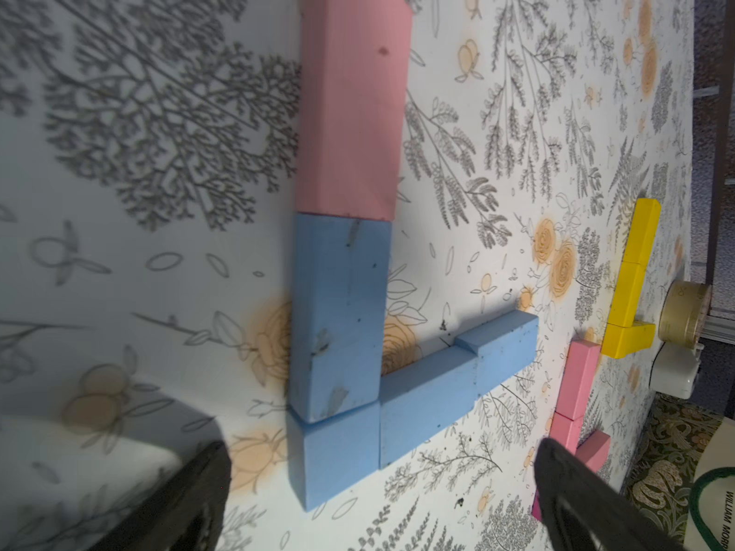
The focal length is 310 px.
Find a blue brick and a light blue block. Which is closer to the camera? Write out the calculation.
Blue brick: pixel (501, 341), depth ~ 16.2 cm
Light blue block: pixel (341, 269), depth ~ 9.3 cm
Depths: 9.3 < 16.2
Answer: light blue block
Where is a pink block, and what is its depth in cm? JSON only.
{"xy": [356, 35], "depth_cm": 8.4}
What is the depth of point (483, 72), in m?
0.140
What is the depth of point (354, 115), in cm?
8.7
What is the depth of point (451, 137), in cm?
13.5
